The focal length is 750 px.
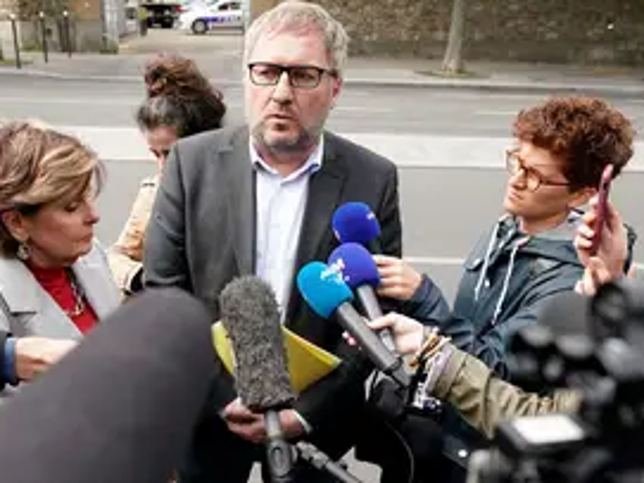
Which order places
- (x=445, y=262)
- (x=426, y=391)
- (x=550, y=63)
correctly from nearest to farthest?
(x=426, y=391) → (x=445, y=262) → (x=550, y=63)

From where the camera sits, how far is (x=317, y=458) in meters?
1.51

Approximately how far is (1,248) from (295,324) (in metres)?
0.92

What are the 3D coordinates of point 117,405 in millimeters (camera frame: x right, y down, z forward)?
(-175, 140, 615)

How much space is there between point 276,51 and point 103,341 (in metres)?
1.79

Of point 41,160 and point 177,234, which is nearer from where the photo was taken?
point 41,160

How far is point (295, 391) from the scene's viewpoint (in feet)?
6.23

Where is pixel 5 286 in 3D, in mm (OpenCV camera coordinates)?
(-858, 123, 1944)

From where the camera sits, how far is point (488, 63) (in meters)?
22.3

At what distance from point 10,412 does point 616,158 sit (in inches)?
85.6

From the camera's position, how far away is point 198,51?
2393 centimetres

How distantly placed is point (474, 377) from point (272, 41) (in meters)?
1.24

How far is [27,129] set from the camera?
2.05m

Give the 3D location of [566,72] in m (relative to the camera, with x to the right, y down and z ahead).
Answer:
(6.28, -4.32, 20.99)

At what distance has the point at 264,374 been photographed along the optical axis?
5.69 feet

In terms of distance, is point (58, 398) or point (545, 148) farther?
point (545, 148)

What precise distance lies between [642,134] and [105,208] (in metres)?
8.87

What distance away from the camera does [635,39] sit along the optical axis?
73.1 ft

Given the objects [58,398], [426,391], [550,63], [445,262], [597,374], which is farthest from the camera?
[550,63]

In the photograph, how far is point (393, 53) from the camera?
22.5 metres

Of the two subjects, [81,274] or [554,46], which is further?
[554,46]

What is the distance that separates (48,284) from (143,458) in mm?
1649

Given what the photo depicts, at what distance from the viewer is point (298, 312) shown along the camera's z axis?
94.3 inches
